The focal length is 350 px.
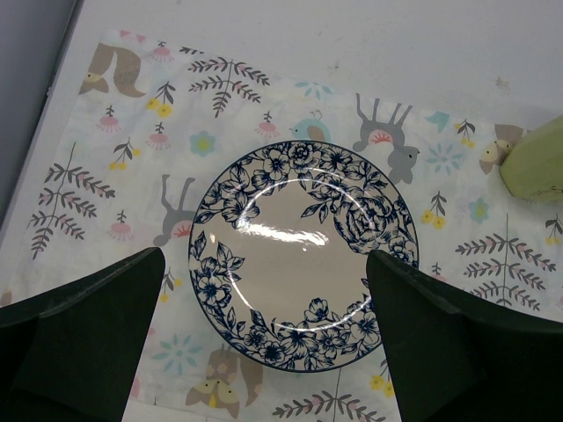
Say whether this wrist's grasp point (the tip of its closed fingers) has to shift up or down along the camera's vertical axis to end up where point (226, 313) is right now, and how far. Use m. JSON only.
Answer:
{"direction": "down", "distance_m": 0.071}

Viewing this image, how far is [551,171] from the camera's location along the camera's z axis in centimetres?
30.1

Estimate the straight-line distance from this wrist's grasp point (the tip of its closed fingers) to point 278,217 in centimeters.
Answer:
18.9

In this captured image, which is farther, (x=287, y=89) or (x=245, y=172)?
(x=287, y=89)

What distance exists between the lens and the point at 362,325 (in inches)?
12.64

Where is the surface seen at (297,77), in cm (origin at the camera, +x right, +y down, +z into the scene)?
(2.2, -15.0, 37.1)

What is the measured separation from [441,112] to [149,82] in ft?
1.038

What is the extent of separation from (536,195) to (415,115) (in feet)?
0.468

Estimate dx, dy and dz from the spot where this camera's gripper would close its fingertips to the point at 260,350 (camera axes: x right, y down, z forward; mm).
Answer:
(-10, 102, 156)

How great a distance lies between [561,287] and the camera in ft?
1.148

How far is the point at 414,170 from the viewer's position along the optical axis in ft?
1.182

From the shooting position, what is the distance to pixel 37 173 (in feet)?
1.103

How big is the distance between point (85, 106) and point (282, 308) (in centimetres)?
28.5

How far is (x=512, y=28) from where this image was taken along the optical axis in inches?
15.80

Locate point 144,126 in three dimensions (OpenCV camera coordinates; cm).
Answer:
(-13.6, -9.2, 35.0)

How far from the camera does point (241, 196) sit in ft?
1.100

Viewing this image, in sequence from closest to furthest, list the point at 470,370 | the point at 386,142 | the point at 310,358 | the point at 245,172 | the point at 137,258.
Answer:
the point at 470,370 → the point at 137,258 → the point at 310,358 → the point at 245,172 → the point at 386,142

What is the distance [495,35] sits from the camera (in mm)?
398

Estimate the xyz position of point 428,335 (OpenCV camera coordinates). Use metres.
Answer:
(0.040, 0.031, 0.089)

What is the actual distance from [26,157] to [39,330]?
345 millimetres

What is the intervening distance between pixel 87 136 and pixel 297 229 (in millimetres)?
232

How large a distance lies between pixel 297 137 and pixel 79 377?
30.5 cm

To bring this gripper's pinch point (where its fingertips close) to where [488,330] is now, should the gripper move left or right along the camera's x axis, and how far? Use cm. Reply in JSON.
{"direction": "right", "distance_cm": 4.5}

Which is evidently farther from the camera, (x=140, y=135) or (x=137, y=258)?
(x=140, y=135)

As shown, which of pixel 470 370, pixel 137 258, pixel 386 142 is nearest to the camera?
pixel 470 370

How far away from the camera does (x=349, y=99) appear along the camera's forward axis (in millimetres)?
370
